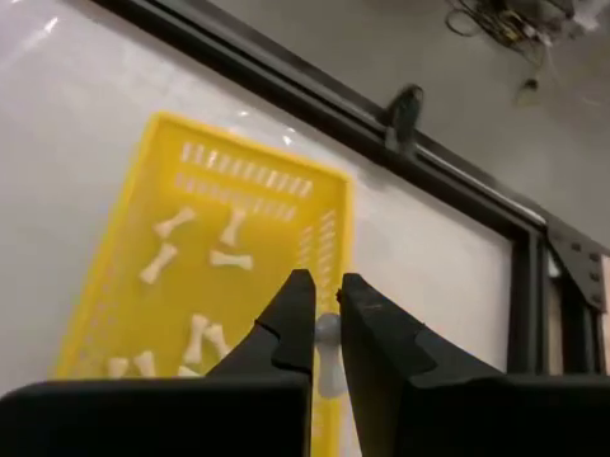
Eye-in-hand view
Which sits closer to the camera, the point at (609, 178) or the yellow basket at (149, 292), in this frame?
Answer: the yellow basket at (149, 292)
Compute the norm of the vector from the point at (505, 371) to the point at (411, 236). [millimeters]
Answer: around 114mm
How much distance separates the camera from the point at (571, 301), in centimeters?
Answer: around 33.2cm
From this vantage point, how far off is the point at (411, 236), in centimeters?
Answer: around 31.2cm
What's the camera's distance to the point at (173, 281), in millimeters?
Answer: around 225mm
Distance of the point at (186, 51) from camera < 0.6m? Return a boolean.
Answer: true
